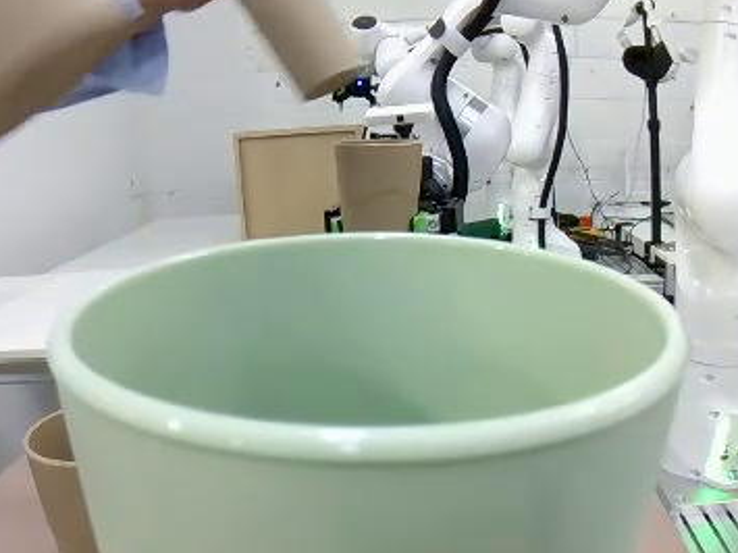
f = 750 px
How far does the point at <714, 344> lie from the point of view of this shot? Measure in centimeters. Don't use digits.

eighty-three centimetres

Find the distance between the point at <402, 314> and the camera. Measure in centimeters. Don't use digits.

twelve centimetres

Depth reading at the point at <574, 337>? Measure in centimeters. Don't use digits.

eleven centimetres

